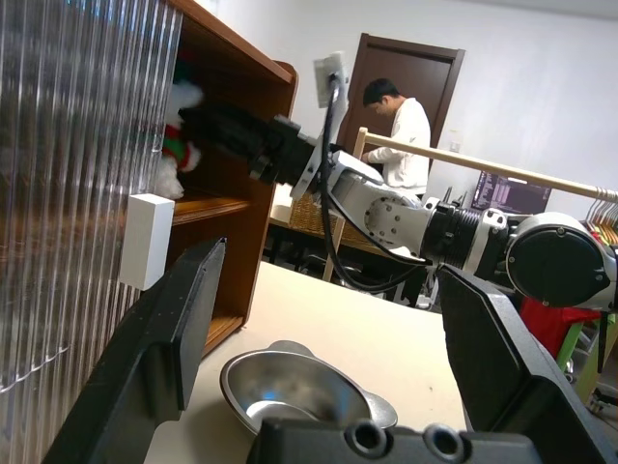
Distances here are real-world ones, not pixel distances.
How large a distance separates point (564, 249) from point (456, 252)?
0.262 feet

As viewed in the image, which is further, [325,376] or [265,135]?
[325,376]

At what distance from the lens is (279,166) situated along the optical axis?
1.162ft

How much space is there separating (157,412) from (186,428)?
0.977 feet

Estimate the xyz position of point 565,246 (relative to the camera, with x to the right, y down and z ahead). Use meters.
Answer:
(0.189, 0.010, 0.278)

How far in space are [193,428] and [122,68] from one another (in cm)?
29.0

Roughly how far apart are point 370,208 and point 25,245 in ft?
0.870

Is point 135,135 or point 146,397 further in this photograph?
point 135,135

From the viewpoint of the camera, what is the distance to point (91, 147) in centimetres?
19.8

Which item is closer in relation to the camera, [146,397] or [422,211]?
[146,397]

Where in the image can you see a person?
[400,135]

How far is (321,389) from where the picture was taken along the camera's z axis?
39.3cm

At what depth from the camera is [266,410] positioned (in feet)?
1.218

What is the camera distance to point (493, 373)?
0.079 metres

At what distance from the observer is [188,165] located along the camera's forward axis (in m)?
0.380

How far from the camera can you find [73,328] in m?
0.222

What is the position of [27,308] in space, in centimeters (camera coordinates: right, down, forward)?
(-14.3, 3.8, 19.0)

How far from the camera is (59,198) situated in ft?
0.622
